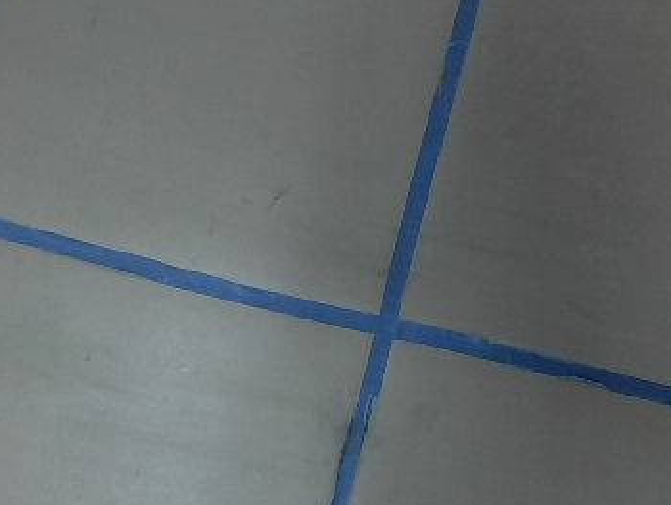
Tell me if pixel (92, 52) is beyond 56 cm from the camera. Answer: no
Checking: how far is pixel (388, 110) from pixel (14, 417)? No need to be exact. Answer: 25 cm
What's the camera depth reading for pixel (388, 110)? No need to be exact. Answer: 45 cm
what depth is pixel (158, 319) at
No need to be exact. Answer: 45 cm
How far does the camera sit from pixel (29, 171)? No need to be exact. Answer: 45 cm
For this image, determine the depth of pixel (443, 125). No need to be exact. Answer: 46 cm
Looking at this photo, what's the depth of pixel (614, 273)? No need to be exact. Answer: 46 cm
depth of pixel (14, 417)
No need to be exact. Answer: 45 cm
